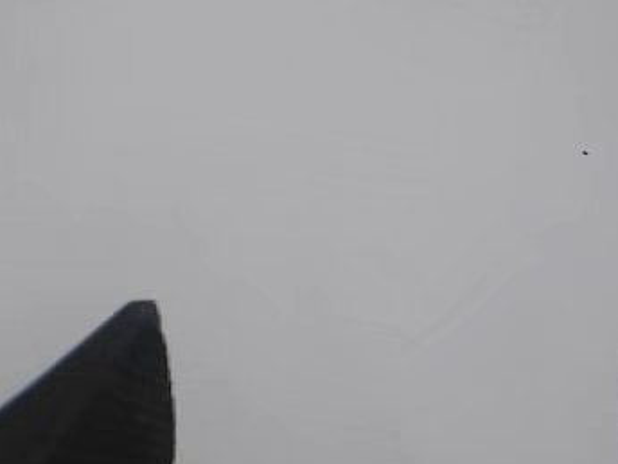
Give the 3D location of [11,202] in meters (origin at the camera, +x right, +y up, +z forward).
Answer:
(-0.133, 0.014, 0.417)

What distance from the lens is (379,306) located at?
0.364 metres

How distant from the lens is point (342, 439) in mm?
336

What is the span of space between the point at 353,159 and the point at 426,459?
5.56 inches

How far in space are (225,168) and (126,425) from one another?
31.2cm

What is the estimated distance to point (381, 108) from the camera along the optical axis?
1.382 ft

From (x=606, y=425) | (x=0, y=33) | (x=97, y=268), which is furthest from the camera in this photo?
(x=0, y=33)

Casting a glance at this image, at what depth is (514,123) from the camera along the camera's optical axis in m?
0.407

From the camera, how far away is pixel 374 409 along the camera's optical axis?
34.1 cm

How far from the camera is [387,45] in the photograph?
0.444 meters

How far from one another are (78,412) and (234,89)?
14.08 inches

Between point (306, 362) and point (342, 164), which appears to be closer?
point (306, 362)

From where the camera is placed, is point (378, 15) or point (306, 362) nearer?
point (306, 362)

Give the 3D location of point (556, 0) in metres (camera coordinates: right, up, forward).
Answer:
(0.130, 0.122, 0.448)

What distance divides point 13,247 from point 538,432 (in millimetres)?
234

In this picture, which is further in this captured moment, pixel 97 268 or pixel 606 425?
pixel 97 268

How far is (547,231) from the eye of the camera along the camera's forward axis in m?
0.373

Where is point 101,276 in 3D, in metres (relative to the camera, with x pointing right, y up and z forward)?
(-0.087, -0.018, 0.389)

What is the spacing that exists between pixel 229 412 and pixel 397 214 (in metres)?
0.108

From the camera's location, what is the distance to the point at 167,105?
0.439 meters

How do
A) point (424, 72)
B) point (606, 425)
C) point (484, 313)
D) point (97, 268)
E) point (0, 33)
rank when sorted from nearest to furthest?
point (606, 425) → point (484, 313) → point (97, 268) → point (424, 72) → point (0, 33)

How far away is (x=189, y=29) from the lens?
1.530 ft
